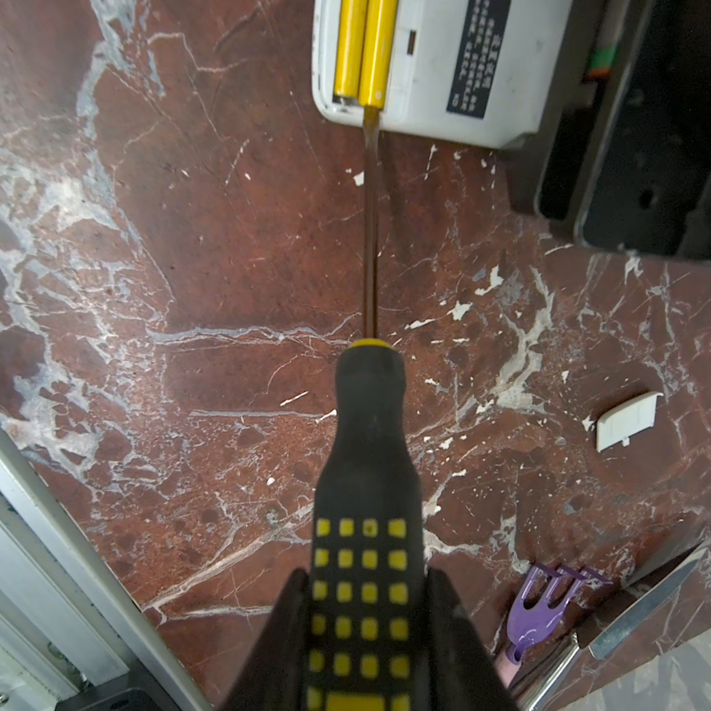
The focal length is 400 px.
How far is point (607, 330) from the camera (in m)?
0.252
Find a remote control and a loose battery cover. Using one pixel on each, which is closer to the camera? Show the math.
Remote control: at (460, 61), depth ~ 14.9 cm
Loose battery cover: at (626, 421), depth ~ 28.8 cm
Depths: 14.9 < 28.8
Closer: remote control
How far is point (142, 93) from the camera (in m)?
0.143
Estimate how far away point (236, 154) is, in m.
0.158
